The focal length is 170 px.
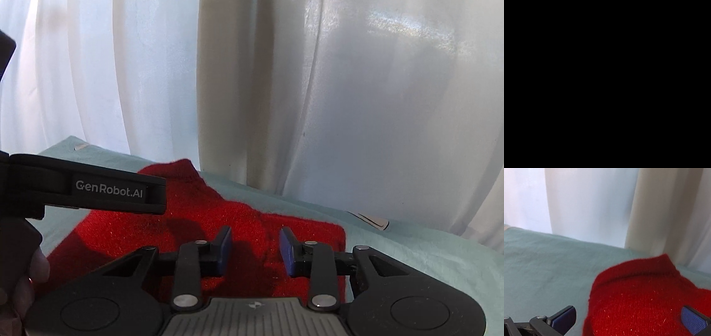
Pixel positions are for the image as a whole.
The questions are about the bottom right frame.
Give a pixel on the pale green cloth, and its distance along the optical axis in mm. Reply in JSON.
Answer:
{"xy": [517, 276], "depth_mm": 273}

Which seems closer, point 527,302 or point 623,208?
point 527,302

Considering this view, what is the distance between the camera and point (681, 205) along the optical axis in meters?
0.283

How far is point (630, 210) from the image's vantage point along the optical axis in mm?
316

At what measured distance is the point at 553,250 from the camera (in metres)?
0.330

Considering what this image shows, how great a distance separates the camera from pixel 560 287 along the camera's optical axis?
0.836 ft

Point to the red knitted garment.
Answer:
[638,311]

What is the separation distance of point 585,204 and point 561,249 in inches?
4.11

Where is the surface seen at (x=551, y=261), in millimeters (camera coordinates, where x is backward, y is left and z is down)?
(-304, 108, 17)

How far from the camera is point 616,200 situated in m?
0.313

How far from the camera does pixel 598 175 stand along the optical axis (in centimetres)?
29.1

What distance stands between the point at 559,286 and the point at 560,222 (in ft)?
0.604

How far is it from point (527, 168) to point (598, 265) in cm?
28.2

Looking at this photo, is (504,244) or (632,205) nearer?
(632,205)

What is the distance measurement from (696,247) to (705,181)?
0.478ft

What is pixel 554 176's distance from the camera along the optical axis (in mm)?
318

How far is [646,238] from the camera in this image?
33.8 centimetres

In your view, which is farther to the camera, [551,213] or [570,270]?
[551,213]

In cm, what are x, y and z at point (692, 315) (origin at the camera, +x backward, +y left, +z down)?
(-10.0, -6.0, 4.4)
